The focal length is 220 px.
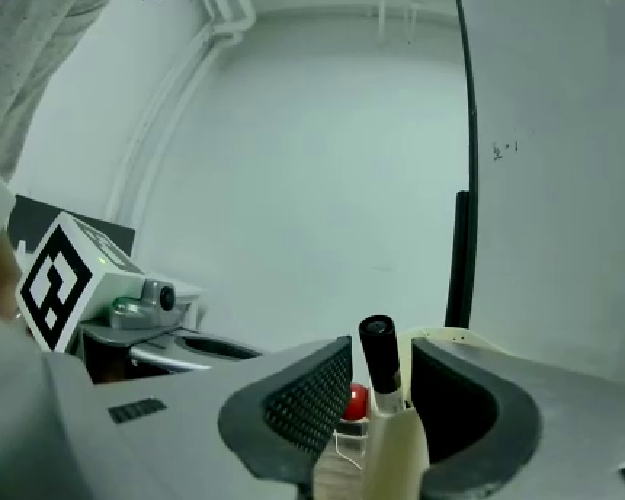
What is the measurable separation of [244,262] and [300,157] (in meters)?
0.857

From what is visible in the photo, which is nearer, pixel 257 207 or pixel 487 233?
pixel 487 233

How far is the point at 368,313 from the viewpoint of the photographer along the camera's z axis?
1.371 m

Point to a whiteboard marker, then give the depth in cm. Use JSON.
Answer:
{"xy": [380, 380], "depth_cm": 10.2}

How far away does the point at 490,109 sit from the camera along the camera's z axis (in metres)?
0.175

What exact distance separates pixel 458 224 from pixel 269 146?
171.2 cm

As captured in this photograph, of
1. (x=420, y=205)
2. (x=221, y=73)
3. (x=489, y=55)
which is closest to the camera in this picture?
(x=489, y=55)

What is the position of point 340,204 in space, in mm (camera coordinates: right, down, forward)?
(186, -311, 1469)

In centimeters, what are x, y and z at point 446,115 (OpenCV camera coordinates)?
(100.7, -106.4, 130.6)

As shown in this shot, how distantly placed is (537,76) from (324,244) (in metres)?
1.393

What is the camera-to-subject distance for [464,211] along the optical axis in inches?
8.86

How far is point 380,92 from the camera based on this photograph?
146.7cm

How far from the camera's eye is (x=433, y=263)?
1272 mm

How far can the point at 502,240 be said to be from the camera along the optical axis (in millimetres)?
155

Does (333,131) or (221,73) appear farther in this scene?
(221,73)

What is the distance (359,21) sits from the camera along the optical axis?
5.236 ft

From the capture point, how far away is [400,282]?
132.7 cm

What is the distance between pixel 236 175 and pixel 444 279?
171.3 cm

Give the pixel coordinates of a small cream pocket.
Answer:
(394,464)
